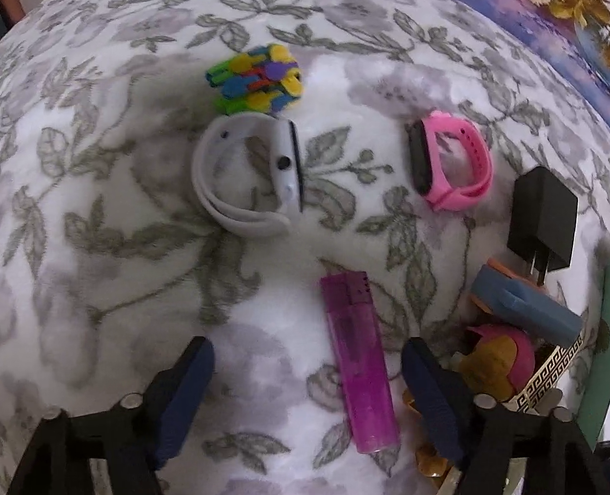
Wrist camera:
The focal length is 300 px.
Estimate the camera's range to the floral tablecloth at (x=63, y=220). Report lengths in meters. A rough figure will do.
0.13 meters
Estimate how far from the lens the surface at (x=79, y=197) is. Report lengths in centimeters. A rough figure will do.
13 centimeters
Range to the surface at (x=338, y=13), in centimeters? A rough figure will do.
19 centimeters
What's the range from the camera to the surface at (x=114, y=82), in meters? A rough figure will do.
0.15 meters
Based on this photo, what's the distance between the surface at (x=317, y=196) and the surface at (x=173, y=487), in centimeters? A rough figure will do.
16 centimeters
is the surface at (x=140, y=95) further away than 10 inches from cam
No
